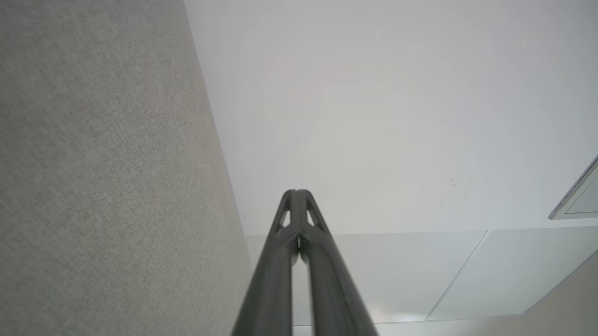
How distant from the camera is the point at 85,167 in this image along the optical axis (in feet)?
0.487

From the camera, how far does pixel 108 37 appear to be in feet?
0.557

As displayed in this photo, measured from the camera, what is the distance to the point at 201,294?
30.7 cm

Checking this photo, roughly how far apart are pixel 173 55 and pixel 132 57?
0.253 feet

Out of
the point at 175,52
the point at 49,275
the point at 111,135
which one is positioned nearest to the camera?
the point at 49,275

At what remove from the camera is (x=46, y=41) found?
0.124 m

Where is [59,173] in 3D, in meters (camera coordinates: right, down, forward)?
(-0.143, 0.008, 0.132)

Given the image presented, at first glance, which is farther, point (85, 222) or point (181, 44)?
point (181, 44)

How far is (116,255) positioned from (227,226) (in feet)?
0.851

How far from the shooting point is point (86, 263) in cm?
14.8

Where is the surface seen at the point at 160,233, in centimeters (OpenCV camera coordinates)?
(-13.5, 7.3, 22.4)

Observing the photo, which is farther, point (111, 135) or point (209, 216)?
point (209, 216)

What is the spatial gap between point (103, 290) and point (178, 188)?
11.7cm

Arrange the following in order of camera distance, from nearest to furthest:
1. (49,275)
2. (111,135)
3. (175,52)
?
(49,275) → (111,135) → (175,52)

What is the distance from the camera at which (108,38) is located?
170mm

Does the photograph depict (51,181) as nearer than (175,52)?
Yes

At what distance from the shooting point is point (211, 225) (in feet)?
1.143

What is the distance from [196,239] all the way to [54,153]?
0.199m

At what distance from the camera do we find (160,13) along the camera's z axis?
9.61 inches

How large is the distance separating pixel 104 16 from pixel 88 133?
94mm

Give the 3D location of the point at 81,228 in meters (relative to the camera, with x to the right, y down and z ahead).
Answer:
(-0.142, 0.045, 0.145)

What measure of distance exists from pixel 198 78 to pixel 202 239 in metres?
0.233

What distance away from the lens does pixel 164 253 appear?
0.748 feet
